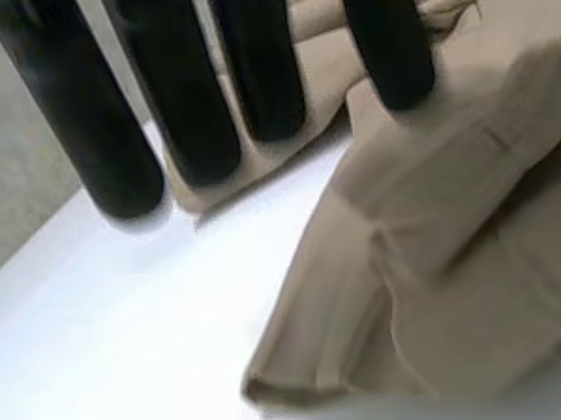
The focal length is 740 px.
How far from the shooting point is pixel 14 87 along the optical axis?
2.158 feet

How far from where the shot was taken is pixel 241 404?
0.24 metres

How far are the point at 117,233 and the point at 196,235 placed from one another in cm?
12.1

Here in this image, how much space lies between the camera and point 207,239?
1.203 ft

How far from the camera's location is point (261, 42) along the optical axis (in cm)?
14.0

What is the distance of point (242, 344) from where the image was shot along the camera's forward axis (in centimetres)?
26.9

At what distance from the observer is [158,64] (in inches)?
5.16

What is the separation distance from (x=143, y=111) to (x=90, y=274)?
10.50 inches

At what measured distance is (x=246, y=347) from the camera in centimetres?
26.5

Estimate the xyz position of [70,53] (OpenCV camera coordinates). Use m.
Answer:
(-0.033, -0.025, 0.123)

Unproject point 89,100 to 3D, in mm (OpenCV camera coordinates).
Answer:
(-31, -18, 125)

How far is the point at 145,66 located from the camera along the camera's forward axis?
13.2 cm

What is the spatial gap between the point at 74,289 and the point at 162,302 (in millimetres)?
134

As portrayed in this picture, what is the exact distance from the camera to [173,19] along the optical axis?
129 millimetres

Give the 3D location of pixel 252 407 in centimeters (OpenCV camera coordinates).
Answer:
(-0.9, 6.4, 23.8)

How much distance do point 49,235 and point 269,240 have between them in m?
0.37
